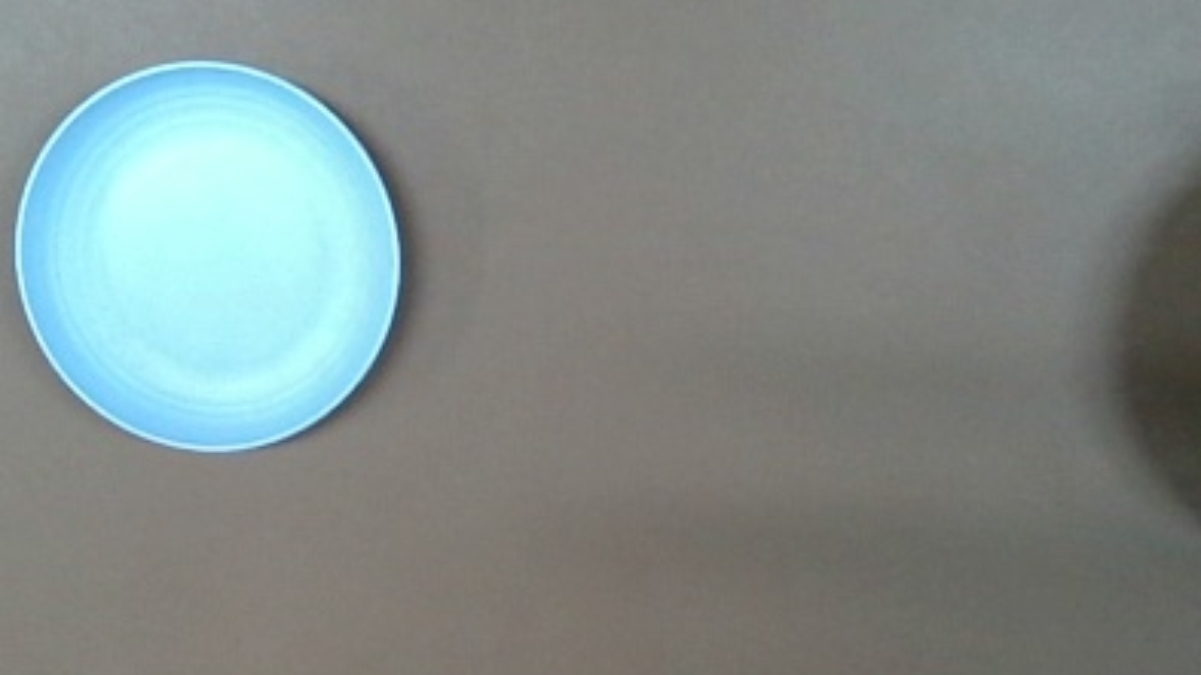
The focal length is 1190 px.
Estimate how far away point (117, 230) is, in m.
0.622
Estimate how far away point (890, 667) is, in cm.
67.1
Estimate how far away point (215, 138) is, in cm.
61.1
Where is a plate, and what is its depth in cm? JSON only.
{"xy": [209, 248], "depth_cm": 62.3}
